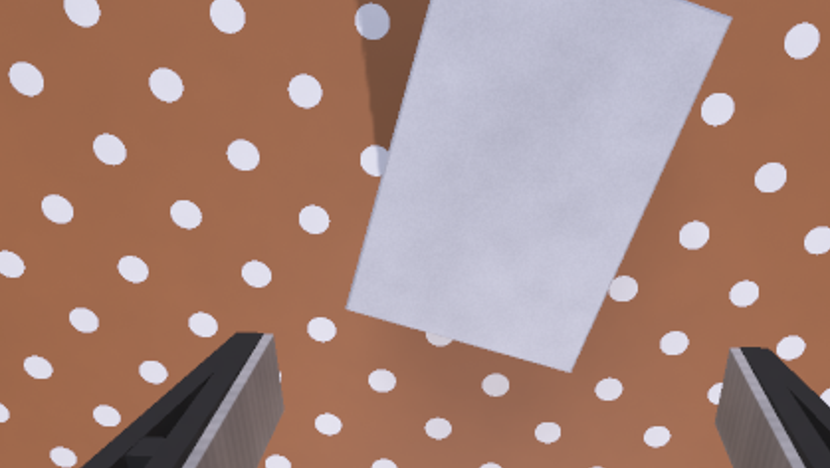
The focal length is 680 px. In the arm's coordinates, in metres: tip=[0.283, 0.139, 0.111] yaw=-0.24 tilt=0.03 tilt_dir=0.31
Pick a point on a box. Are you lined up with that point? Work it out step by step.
Box: at (527, 145)
Going straight down, the gripper lands at: (495, 167)
Offset right in the image ~ 0.009 m
Offset up in the image ~ 0.007 m
Image right, in the arm's axes = (cos(yaw), sin(yaw)) = (cos(-0.24), sin(-0.24)) = (0.971, -0.238)
Image up, in the arm's axes = (-sin(yaw), cos(yaw)) = (0.238, 0.971)
Move = offset right * image right + offset up * image up = 0.009 * (0.971, -0.238) + 0.007 * (0.238, 0.971) = (0.010, 0.005) m
New position = tip + move = (0.283, 0.139) + (0.010, 0.005) = (0.293, 0.144) m
Distance to move = sqrt(0.010**2 + 0.005**2) = 0.011 m
Lined up (within 0.02 m)? 0.011 < 0.02, so yes
